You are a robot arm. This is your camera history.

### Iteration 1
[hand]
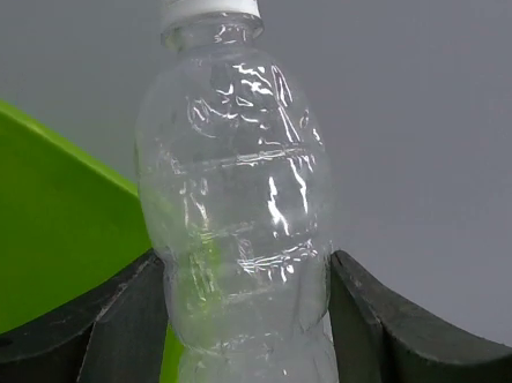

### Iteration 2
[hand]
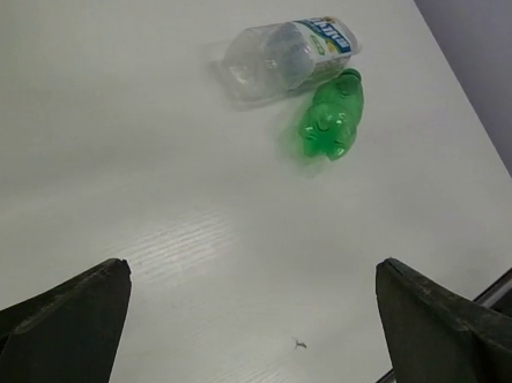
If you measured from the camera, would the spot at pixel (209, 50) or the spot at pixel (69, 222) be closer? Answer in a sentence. Comparing how far the spot at pixel (209, 50) and the spot at pixel (69, 222) are from the camera, the nearer is the spot at pixel (69, 222).
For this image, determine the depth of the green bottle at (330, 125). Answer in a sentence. Measured from the camera, the green bottle at (330, 125) is 46.6 centimetres away.
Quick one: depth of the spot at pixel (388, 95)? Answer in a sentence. The depth of the spot at pixel (388, 95) is 64.2 centimetres.
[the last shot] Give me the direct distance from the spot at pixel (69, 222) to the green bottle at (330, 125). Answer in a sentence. The Euclidean distance from the spot at pixel (69, 222) to the green bottle at (330, 125) measures 26.4 centimetres.
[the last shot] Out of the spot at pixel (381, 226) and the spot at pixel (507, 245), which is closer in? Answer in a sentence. Of the spot at pixel (381, 226) and the spot at pixel (507, 245), the one in front from the camera's view is the spot at pixel (381, 226).
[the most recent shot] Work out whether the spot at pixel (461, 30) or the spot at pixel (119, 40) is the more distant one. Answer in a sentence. Depth comparison of the spot at pixel (461, 30) and the spot at pixel (119, 40): the farther is the spot at pixel (461, 30).
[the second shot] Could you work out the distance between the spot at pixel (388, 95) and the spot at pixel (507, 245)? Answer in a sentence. The actual distance between the spot at pixel (388, 95) and the spot at pixel (507, 245) is close to 28.8 centimetres.
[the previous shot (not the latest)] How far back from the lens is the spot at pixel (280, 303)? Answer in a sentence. The spot at pixel (280, 303) appears at a camera distance of 13.2 centimetres.
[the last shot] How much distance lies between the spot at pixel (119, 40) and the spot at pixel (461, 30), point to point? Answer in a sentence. The vector from the spot at pixel (119, 40) to the spot at pixel (461, 30) has a length of 63.8 centimetres.
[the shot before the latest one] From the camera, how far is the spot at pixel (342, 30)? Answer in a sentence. The camera is separated from the spot at pixel (342, 30) by 48.7 centimetres.
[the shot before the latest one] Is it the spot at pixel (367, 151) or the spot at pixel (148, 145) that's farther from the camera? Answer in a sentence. Between the spot at pixel (148, 145) and the spot at pixel (367, 151), the one that lies farther from the camera is the spot at pixel (367, 151).
